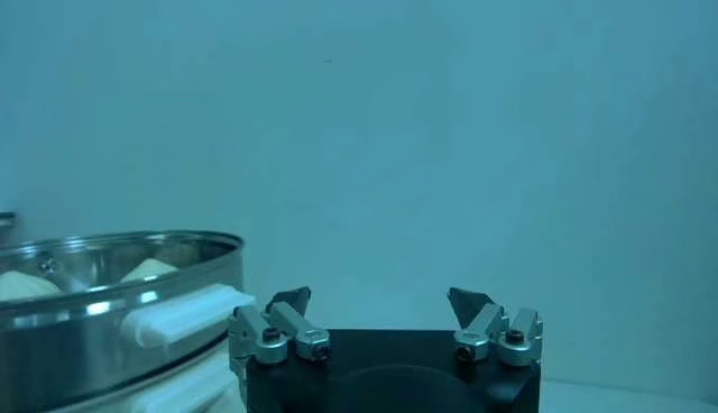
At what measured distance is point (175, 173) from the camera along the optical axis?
0.490m
